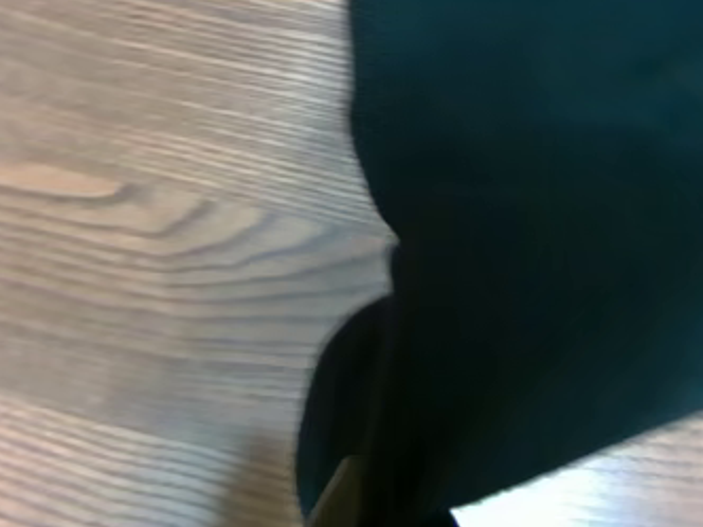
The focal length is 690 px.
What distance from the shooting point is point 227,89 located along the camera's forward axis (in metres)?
0.315

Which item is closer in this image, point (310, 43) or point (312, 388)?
point (310, 43)

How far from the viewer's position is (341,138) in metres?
0.312

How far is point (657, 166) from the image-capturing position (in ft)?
0.968

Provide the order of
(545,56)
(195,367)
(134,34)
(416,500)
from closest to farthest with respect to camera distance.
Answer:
(416,500), (545,56), (134,34), (195,367)

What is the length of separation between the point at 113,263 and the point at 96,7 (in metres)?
0.119

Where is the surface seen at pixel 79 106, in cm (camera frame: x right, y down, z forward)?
(-12.7, -7.3, 32.6)

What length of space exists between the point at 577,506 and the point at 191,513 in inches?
7.51

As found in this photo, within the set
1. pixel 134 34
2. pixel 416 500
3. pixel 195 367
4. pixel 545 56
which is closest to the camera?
pixel 416 500

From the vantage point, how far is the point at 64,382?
351 millimetres

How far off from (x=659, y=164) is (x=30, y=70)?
0.291 m

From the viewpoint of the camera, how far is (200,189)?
325 mm

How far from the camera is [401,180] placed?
0.312 m

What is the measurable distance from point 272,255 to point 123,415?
11.3 cm

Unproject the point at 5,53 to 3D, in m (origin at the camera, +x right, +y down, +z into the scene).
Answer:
(-0.161, -0.098, 0.326)

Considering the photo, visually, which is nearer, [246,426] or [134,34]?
[134,34]

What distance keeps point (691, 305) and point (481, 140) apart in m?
0.119

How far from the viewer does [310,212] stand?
0.320 metres

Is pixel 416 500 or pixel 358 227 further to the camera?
pixel 358 227

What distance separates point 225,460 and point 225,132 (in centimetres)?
16.0

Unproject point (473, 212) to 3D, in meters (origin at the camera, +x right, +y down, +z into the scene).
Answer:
(0.055, -0.023, 0.308)

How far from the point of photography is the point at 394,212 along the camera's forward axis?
0.314 m

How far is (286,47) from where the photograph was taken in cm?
30.8
